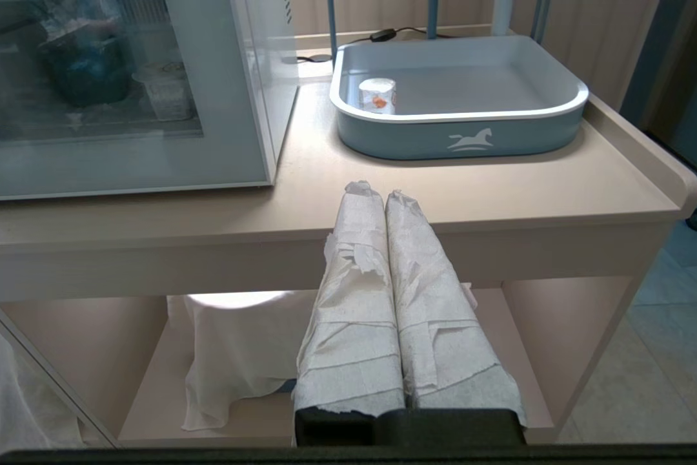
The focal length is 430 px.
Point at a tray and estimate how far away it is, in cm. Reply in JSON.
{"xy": [490, 97], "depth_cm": 67.9}
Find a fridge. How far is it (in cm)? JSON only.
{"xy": [105, 95], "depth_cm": 43.3}
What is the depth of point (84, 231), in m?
0.469
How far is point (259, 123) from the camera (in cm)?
44.5
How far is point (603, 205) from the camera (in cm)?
45.2
